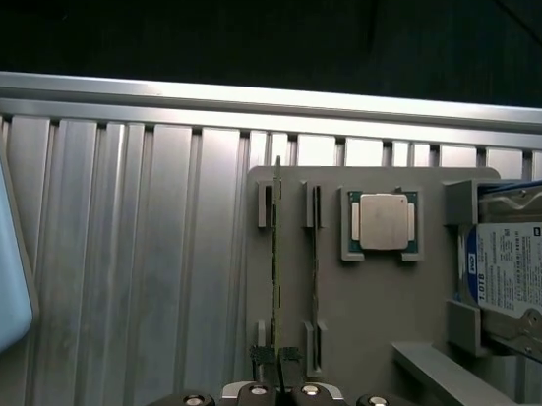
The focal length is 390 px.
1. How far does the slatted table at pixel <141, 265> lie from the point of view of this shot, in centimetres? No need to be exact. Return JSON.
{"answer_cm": 31}
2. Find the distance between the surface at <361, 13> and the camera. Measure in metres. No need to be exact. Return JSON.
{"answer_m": 1.24}
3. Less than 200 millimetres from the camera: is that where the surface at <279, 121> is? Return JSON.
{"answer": false}
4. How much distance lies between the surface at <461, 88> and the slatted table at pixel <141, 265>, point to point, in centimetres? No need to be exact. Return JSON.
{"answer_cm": 123}
